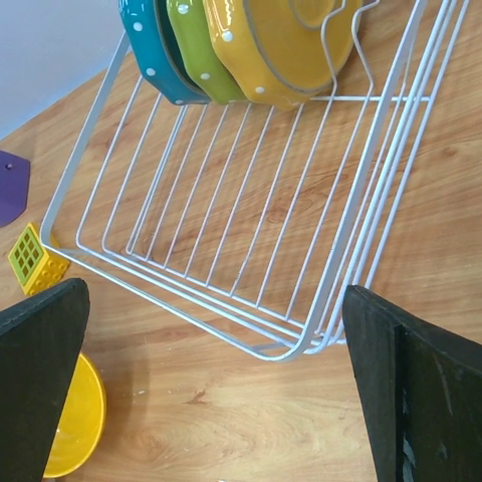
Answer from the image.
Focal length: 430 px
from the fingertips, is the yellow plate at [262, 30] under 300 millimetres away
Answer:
Yes.
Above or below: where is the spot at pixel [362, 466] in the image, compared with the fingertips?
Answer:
Below.
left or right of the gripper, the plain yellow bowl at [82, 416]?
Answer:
left
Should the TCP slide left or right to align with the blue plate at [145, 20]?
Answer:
left
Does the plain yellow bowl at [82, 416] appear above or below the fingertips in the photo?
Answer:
Below.
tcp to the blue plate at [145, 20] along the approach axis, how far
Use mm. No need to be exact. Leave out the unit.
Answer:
258
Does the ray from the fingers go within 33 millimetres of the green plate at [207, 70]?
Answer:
No.
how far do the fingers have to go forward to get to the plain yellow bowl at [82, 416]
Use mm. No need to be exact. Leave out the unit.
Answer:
54
